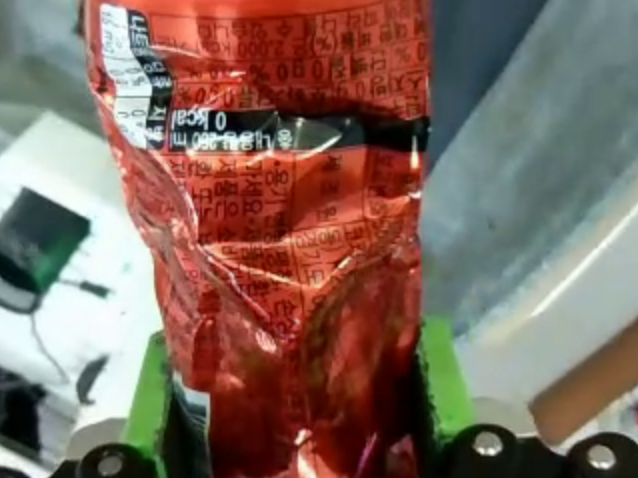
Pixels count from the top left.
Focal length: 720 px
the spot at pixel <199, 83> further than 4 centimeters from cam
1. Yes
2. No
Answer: 1
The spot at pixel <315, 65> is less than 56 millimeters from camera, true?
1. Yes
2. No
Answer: 2
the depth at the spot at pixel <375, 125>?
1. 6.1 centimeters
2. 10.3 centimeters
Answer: 2
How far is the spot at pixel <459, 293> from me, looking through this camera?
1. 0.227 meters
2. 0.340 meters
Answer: 2
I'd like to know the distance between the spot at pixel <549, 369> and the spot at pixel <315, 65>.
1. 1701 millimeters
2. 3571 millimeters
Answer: 1
